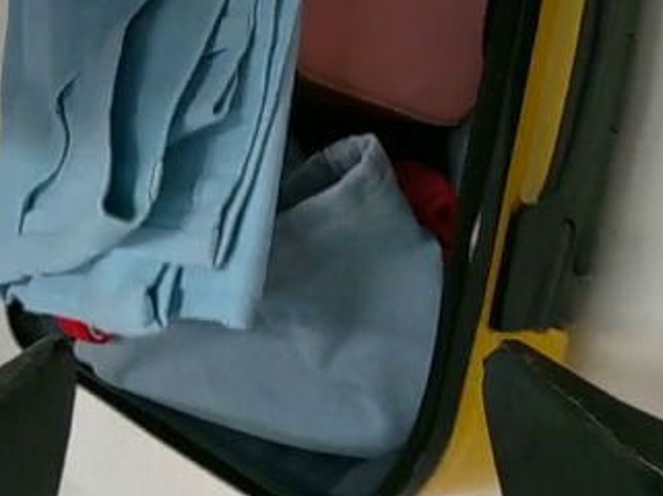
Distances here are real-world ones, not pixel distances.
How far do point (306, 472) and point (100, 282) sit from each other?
4.71 inches

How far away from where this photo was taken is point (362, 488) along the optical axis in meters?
0.32

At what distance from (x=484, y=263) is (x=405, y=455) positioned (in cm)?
7.4

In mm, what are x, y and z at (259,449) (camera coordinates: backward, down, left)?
(-371, 92, 33)

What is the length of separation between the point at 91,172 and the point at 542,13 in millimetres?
165

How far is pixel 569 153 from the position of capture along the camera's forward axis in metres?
0.29

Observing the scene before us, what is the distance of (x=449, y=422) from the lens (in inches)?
11.44

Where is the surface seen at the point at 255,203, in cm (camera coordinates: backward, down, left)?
(-26.5, -1.4, 2.5)

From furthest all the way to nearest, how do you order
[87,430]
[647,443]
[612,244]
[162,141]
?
[87,430], [612,244], [162,141], [647,443]

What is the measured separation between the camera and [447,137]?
0.38 metres

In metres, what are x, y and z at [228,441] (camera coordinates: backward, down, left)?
(-0.378, 0.090, 0.048)

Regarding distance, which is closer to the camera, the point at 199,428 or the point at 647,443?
the point at 647,443

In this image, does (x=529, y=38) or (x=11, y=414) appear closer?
(x=11, y=414)

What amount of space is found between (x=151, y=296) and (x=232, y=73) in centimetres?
8.2

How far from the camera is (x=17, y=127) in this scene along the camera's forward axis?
443 mm

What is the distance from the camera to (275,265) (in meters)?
0.30

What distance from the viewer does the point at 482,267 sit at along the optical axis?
285 millimetres

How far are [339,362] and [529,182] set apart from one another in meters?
0.11

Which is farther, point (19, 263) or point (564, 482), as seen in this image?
point (19, 263)

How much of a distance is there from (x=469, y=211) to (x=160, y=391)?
20.9cm

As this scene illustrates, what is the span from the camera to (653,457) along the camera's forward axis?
92mm

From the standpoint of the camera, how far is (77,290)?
0.33m

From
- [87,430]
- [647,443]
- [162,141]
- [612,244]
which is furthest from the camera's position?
[87,430]
